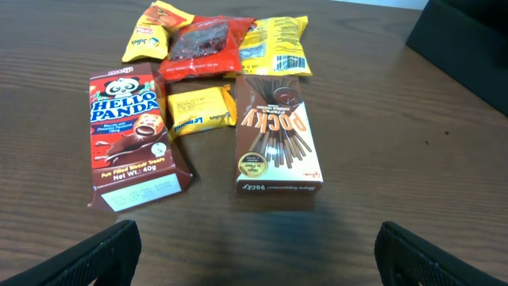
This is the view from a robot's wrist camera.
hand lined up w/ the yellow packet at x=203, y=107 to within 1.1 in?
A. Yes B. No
B. No
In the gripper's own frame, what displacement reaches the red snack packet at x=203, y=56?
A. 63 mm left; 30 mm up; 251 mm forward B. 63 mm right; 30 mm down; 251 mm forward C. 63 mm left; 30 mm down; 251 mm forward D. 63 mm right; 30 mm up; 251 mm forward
A. 63 mm left; 30 mm up; 251 mm forward
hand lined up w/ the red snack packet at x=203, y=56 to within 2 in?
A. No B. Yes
A. No
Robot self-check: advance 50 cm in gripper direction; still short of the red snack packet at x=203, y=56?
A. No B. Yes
A. No
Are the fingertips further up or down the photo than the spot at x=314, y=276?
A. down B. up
B. up
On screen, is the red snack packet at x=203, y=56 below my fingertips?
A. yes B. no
B. no
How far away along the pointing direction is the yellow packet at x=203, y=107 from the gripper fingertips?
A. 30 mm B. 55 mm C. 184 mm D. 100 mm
C. 184 mm
